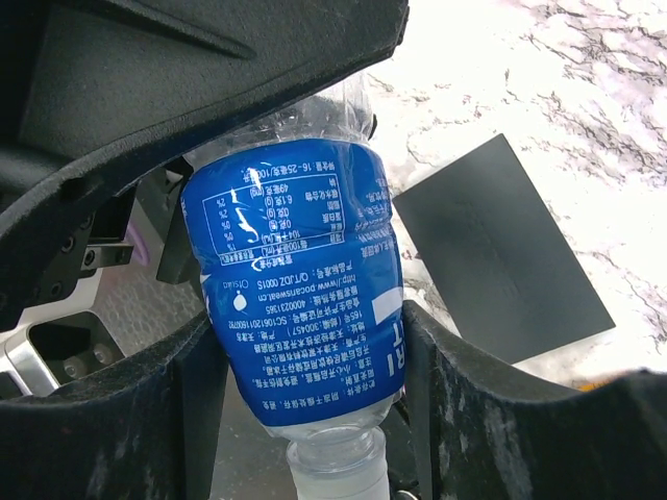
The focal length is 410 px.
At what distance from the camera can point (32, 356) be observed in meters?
0.14

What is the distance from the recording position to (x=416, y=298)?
36.3 centimetres

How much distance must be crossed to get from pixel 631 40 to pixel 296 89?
0.32 m

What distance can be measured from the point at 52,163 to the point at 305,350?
0.07 metres

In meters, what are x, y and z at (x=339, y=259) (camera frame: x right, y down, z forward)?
(0.001, 0.002, 0.095)

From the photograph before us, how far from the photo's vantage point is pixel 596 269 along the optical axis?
0.30 meters

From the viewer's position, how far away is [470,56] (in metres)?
0.34

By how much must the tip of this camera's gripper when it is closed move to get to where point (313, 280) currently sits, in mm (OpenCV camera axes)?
(0, -13, -55)

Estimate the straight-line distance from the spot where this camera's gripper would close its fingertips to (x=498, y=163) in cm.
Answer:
21.9

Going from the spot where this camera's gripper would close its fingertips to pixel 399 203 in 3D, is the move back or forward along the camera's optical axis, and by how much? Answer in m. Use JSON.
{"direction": "forward", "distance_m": 0.193}

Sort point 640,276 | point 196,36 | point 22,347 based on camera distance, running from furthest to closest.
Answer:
point 640,276 > point 22,347 > point 196,36

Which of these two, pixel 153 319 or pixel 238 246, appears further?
pixel 153 319

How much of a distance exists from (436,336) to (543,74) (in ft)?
0.97

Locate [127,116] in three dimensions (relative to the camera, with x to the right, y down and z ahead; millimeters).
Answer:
(-44, -29, 85)

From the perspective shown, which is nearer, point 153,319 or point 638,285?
point 638,285

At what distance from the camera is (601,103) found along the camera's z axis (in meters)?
0.29

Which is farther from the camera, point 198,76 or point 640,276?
point 640,276

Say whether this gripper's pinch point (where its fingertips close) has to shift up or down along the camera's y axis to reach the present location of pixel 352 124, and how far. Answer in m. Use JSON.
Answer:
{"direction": "up", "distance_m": 0.054}

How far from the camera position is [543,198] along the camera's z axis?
0.32m

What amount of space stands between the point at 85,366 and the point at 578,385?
325mm

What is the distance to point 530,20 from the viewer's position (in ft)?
1.03

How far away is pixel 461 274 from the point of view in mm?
323

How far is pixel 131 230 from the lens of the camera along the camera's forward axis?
1.728 ft

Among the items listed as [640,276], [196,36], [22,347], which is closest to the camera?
[196,36]

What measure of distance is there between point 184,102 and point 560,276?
285 mm

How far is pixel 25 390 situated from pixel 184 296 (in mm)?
361

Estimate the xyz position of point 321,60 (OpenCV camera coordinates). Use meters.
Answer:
(-0.003, -0.040, 0.085)
